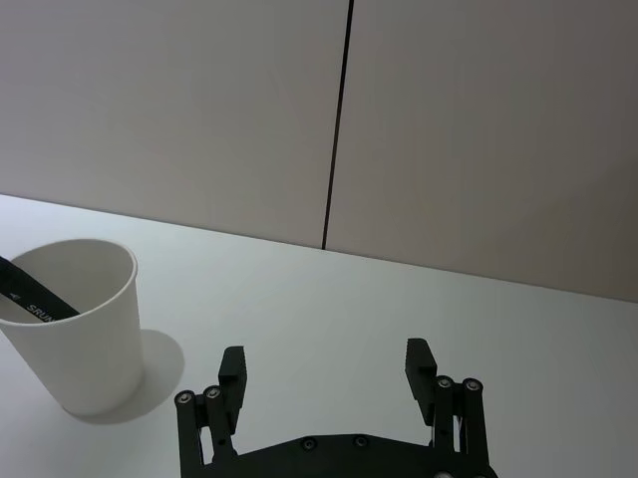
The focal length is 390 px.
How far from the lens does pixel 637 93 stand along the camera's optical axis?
0.335 meters

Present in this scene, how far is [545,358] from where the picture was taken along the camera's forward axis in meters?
0.381

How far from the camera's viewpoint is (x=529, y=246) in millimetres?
438

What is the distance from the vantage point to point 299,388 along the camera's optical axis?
335 millimetres

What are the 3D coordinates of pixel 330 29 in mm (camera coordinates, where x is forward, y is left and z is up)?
(355, -13, 192)

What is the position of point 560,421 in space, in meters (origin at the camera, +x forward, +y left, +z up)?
(0.329, -0.207, -0.155)

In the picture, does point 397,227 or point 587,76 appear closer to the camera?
point 587,76

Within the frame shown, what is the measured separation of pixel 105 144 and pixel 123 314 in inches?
11.53

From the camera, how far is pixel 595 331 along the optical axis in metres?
0.414

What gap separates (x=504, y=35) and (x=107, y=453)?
45.5cm

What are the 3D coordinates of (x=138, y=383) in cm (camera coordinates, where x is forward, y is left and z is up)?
(31.9, 14.6, -11.8)

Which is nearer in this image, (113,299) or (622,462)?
(113,299)

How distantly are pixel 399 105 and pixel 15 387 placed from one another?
41.9 centimetres

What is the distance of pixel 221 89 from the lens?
406 millimetres

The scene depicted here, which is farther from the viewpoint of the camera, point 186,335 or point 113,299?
point 186,335

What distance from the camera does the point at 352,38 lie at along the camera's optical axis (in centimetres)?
35.6

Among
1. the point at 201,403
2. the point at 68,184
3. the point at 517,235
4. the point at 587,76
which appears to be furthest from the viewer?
the point at 68,184

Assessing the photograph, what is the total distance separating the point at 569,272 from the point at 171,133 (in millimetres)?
481

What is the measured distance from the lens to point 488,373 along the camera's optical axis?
1.189 feet

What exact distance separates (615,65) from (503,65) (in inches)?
3.44

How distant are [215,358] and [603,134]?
0.410 meters

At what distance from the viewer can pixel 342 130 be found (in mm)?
406

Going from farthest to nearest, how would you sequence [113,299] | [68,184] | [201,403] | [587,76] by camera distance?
1. [68,184]
2. [587,76]
3. [113,299]
4. [201,403]
